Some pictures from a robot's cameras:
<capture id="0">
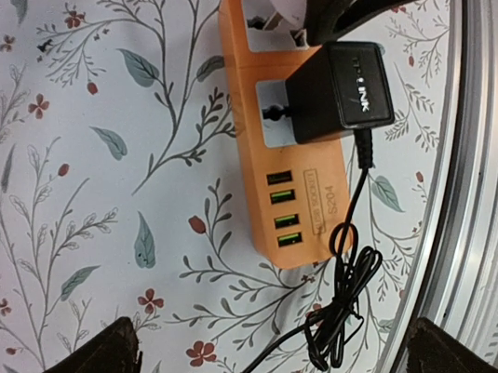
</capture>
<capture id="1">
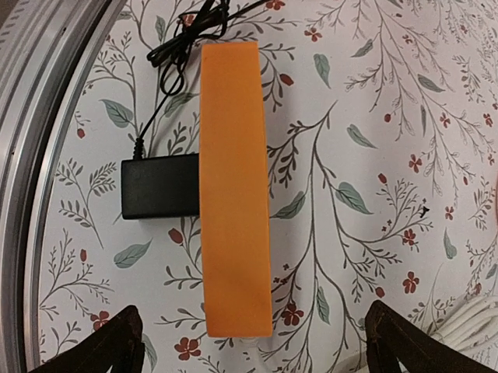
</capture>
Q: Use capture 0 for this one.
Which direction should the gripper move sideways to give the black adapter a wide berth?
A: Left.
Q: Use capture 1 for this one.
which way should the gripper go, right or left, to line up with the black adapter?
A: Left.
